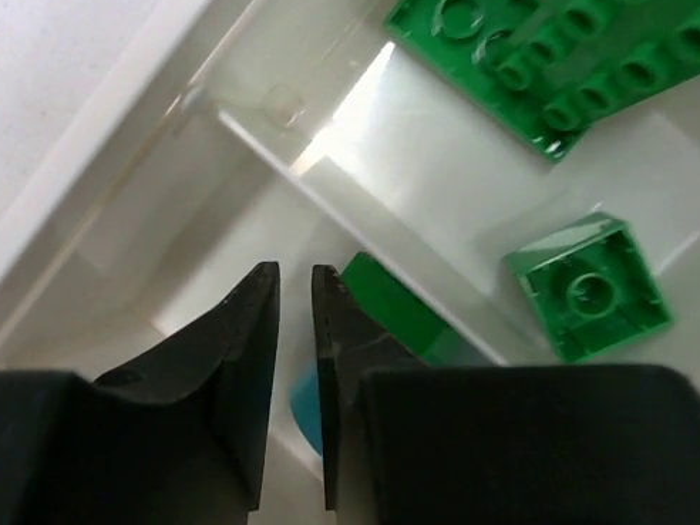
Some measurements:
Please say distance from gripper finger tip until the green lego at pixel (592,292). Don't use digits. Eight centimetres
